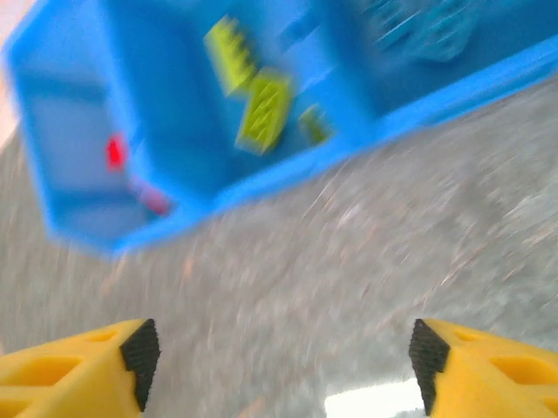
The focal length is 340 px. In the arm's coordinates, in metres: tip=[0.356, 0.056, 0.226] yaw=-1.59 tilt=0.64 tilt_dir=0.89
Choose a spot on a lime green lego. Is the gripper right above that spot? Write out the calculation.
Lime green lego: at (225, 43)
Spot straight below the gripper: (416, 232)
Gap right in the image ~ -0.160 m
Gap up in the image ~ 0.167 m
Image right, in the arm's axes = (cos(yaw), sin(yaw)) = (cos(-1.59), sin(-1.59)) = (-0.019, -1.000)
Image up, in the arm's axes = (-sin(yaw), cos(yaw)) = (1.000, -0.019)
Move = gap right * image right + gap up * image up = -0.160 * (-0.019, -1.000) + 0.167 * (1.000, -0.019) = (0.170, 0.157) m
Target = tip + move = (0.356, 0.056) + (0.170, 0.157) = (0.526, 0.213) m
Length of the move = sqrt(0.170**2 + 0.157**2) = 0.231 m
Lined up (within 0.02 m)? 0.231 >= 0.02, so no
